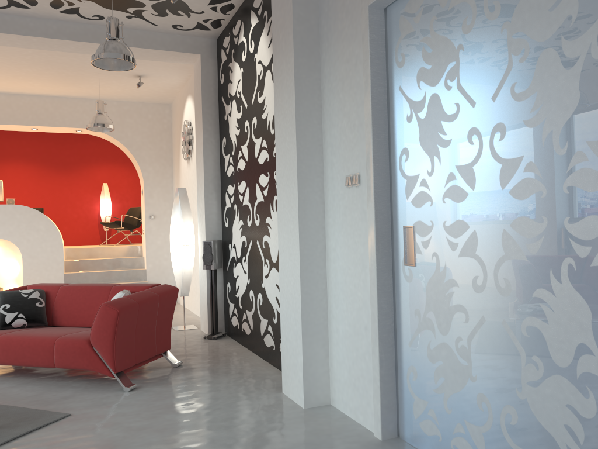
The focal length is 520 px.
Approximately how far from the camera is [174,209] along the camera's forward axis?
655 cm

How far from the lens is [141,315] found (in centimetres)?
430

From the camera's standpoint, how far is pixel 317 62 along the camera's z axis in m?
3.58

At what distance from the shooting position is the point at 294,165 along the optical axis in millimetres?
3549

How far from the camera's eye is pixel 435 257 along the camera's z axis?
2.62 m

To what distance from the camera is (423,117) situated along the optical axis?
269cm

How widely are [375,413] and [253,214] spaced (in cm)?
253

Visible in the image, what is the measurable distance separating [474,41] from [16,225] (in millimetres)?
7953

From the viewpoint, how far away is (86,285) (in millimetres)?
4999

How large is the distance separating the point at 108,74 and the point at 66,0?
2.41 meters

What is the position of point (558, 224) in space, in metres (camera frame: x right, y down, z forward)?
(0.98, 0.00, 1.95)

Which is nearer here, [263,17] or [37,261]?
[263,17]

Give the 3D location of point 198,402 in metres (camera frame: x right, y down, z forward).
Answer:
(-0.72, 1.27, 3.68)

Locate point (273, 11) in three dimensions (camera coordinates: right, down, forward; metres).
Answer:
(-0.19, -1.58, 3.86)

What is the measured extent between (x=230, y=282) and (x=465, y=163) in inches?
154

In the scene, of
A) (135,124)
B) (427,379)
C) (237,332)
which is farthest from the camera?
(135,124)

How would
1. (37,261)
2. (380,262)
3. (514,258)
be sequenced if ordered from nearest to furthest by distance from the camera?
(514,258) → (380,262) → (37,261)

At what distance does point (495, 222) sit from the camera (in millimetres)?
2240

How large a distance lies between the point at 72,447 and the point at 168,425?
0.56 m

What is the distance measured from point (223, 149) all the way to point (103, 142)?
6.66 m

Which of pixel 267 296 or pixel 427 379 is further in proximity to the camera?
pixel 267 296

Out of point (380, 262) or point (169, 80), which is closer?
point (380, 262)

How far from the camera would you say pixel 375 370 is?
297 centimetres
